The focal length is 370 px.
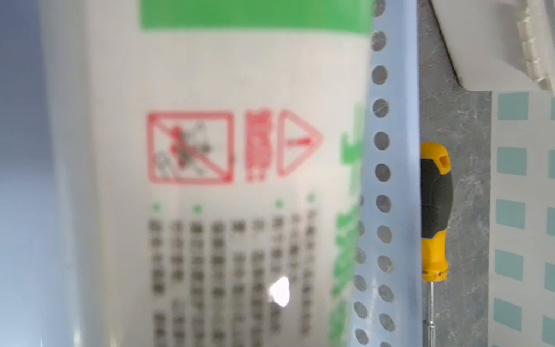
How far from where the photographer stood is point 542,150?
18.43 inches

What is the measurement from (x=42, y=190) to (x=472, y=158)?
0.39 meters

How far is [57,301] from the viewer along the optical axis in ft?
0.51

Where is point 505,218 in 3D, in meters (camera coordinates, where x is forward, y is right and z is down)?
(0.501, 0.264, 0.048)

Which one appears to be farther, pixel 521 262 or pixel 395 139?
pixel 521 262

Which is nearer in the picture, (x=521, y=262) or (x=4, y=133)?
(x=4, y=133)

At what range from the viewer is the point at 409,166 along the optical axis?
19.1cm

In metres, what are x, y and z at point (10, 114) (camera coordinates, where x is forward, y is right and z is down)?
(0.135, -0.113, -0.023)

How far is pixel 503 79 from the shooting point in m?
0.34

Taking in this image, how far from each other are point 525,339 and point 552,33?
357 mm

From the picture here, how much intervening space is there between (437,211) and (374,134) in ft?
0.48

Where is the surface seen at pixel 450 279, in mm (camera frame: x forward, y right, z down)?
(399, 161, 95)

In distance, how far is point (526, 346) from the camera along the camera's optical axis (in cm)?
50.8

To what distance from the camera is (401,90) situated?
7.34 inches

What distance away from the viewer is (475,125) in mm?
405

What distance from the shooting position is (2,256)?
13.9 cm

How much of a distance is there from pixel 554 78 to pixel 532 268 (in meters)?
0.25

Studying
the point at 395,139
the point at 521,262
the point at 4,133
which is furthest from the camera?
the point at 521,262

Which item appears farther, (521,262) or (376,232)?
(521,262)

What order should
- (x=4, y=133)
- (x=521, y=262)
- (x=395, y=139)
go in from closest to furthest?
(x=4, y=133) < (x=395, y=139) < (x=521, y=262)

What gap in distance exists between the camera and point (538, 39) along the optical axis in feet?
0.99

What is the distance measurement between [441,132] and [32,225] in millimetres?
337

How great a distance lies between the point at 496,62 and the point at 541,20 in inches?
1.82
